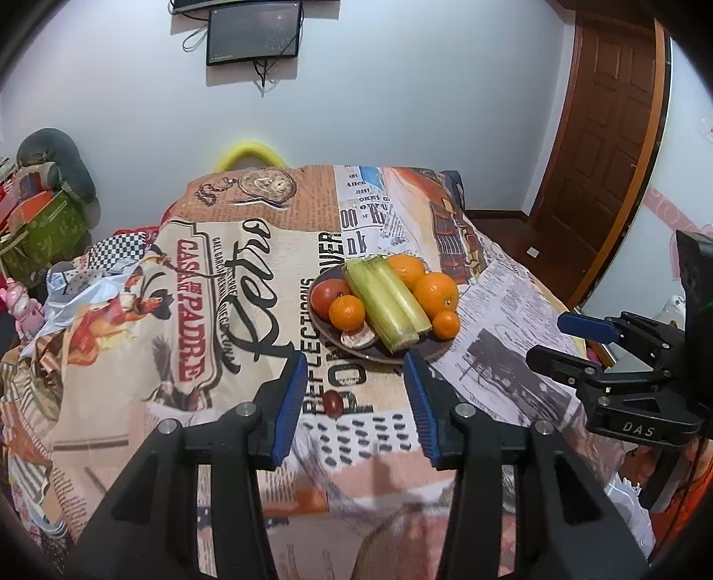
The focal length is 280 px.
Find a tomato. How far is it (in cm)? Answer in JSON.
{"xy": [328, 291], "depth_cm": 30.1}
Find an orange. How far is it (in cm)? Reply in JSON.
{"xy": [347, 312], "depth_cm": 27.1}
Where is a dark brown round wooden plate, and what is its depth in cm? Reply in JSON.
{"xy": [429, 347], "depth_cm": 30.2}
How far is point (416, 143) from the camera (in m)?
1.36
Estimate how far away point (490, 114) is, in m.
1.33
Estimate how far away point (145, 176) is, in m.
0.96
